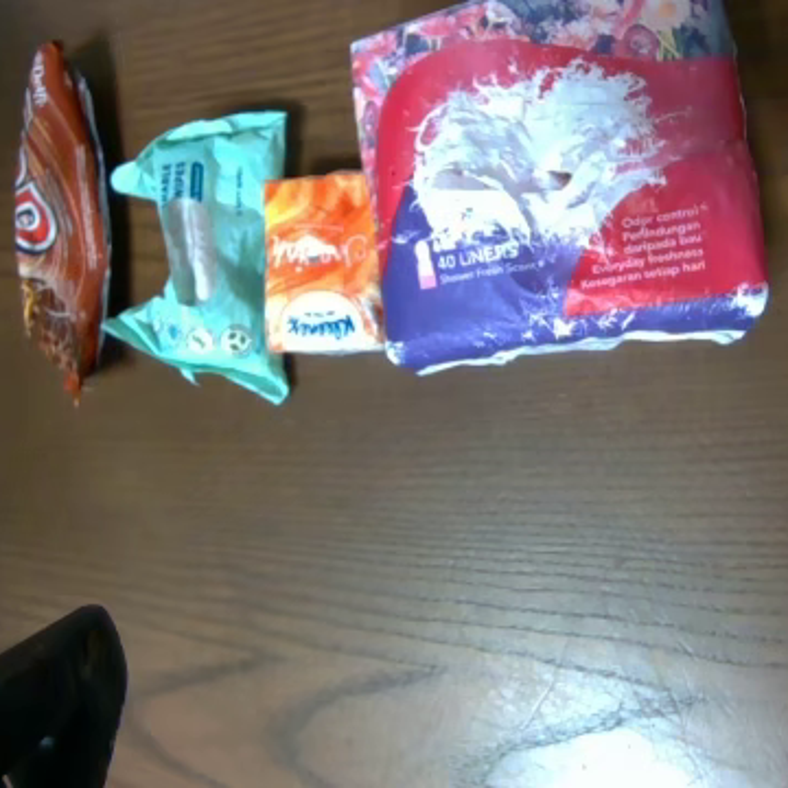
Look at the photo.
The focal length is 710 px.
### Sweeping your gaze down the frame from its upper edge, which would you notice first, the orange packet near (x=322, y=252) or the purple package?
the purple package

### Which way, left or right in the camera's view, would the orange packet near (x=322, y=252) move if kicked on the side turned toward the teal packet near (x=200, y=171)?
right

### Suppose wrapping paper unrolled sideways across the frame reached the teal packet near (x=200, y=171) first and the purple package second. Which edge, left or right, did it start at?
left

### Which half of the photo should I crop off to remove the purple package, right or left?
right

